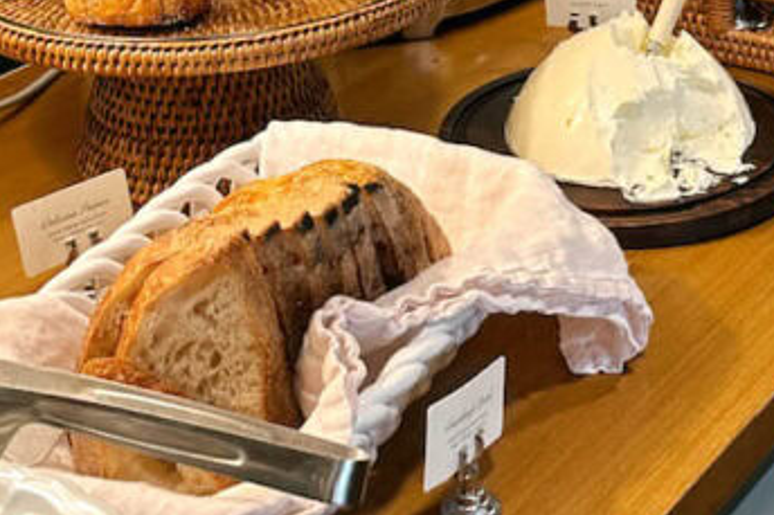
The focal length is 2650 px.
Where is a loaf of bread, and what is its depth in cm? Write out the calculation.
Position in the image: (248, 295)
Endpoints: (73, 439), (399, 181)
Size in pixels = √((399 − 73)² + (439 − 181)²) = 416 px
Real size ≈ 20.1 cm
Distance = focal length × real size ÷ size in pixels = 2650 × 20.1 ÷ 416 = 128.0 cm
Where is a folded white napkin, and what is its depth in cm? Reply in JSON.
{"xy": [334, 365], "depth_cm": 126.9}
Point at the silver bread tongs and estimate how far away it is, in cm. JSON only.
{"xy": [109, 417], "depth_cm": 117.6}
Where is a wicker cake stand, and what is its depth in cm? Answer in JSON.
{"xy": [199, 59], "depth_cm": 146.9}
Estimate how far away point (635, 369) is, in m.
1.451
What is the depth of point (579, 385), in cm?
143.8
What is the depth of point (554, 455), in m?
1.375
